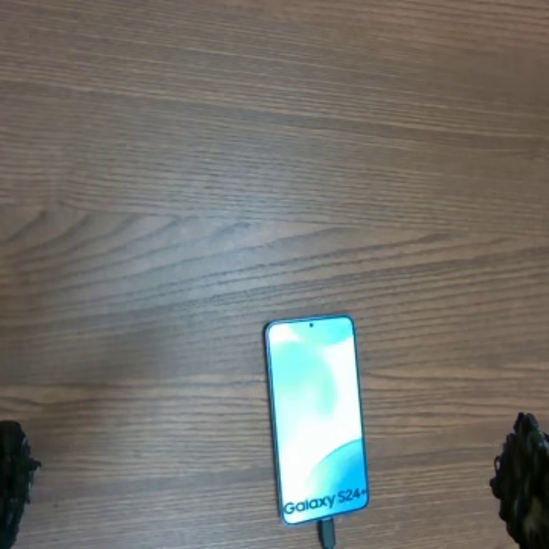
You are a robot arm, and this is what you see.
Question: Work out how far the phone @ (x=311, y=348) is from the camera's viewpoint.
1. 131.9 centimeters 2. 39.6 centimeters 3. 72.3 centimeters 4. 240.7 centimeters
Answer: 2.

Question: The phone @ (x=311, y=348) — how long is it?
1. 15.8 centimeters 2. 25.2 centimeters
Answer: 1.

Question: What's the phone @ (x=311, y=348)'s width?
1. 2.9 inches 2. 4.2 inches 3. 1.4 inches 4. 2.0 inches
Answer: 1.

